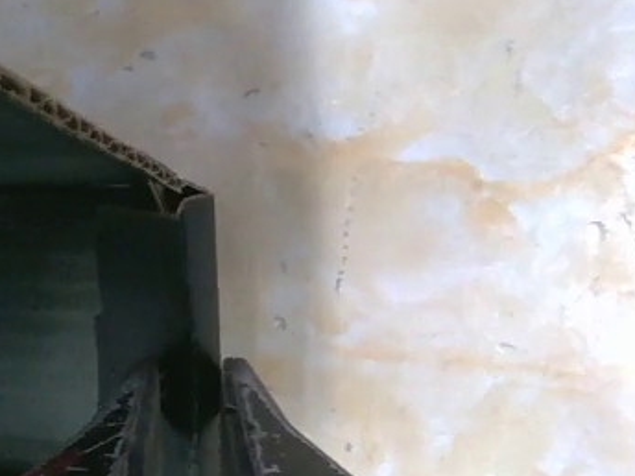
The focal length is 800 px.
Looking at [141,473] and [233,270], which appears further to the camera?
[233,270]

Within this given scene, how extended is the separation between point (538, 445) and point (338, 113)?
0.08m

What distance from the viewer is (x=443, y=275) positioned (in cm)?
16.2

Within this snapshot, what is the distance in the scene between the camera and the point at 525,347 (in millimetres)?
163

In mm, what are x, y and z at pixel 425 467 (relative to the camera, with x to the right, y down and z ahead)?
(22, 48, 170)

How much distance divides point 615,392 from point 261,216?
0.255ft

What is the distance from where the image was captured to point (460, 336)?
0.16 metres

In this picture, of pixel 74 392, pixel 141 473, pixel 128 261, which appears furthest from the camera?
pixel 74 392

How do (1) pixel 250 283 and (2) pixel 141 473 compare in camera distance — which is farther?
(1) pixel 250 283

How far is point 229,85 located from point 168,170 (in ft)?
0.07

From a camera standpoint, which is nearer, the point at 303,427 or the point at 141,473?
the point at 141,473

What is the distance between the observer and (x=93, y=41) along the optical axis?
159 millimetres

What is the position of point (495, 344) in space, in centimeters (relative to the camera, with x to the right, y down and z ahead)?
(3.5, 2.1, 16.3)

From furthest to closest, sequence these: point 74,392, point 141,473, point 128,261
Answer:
point 74,392, point 128,261, point 141,473

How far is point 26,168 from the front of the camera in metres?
0.13

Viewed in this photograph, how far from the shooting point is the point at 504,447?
16.8cm

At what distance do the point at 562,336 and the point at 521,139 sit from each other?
0.04 meters

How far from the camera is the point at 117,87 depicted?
0.16 m

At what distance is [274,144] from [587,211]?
61 mm

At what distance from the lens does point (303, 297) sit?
0.17 meters

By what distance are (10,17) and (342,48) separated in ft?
0.23

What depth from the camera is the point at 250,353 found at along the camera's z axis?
0.17 metres

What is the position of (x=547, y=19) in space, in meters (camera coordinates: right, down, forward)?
(0.041, -0.039, 0.150)
